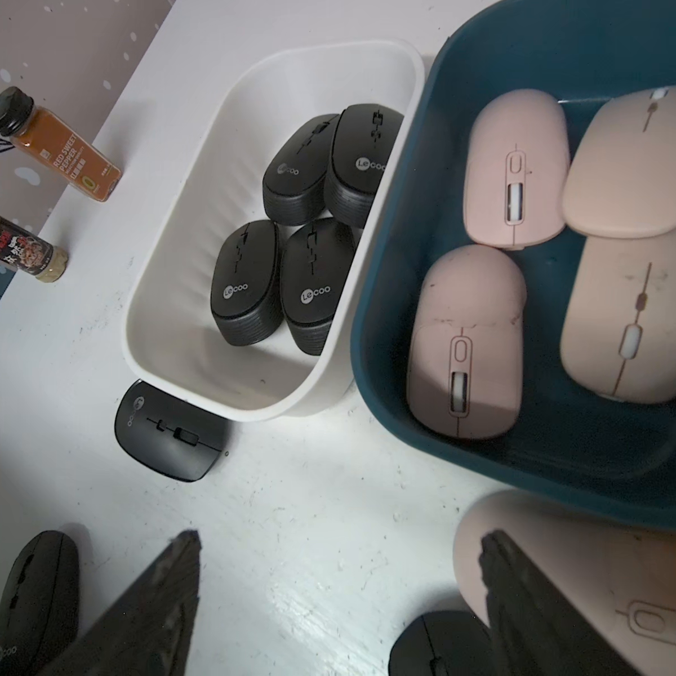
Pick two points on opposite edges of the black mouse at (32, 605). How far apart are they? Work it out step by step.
Physical span ≈ 5.5 cm
Opposite edges: (0, 599), (78, 614)
Span in the image = √((78 - 0)² + (614 - 599)²) = 79 px
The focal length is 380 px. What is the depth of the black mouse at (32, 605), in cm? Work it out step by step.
Depth = focal length × physical span / span in the image = 380 × 5.5 / 79 = 26.5 cm
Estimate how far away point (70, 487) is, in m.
0.313
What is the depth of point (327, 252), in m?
0.254
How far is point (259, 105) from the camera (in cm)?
30.7
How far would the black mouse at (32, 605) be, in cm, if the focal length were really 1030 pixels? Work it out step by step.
Depth = focal length × physical span / span in the image = 1030 × 5.5 / 79 = 71.7 cm
